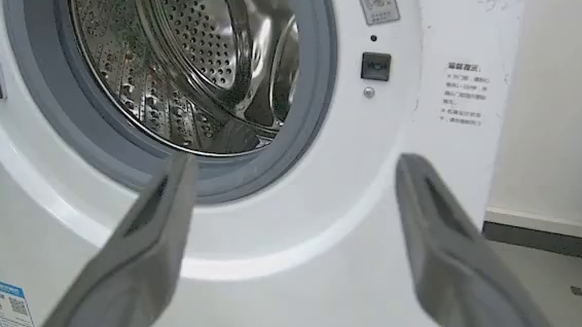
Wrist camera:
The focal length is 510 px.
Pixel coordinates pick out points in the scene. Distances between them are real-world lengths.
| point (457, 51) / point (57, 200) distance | 46 centimetres |
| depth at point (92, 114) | 56 centimetres |
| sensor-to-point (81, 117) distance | 54 centimetres |
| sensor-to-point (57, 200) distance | 57 centimetres |
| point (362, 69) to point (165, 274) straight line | 33 centimetres |
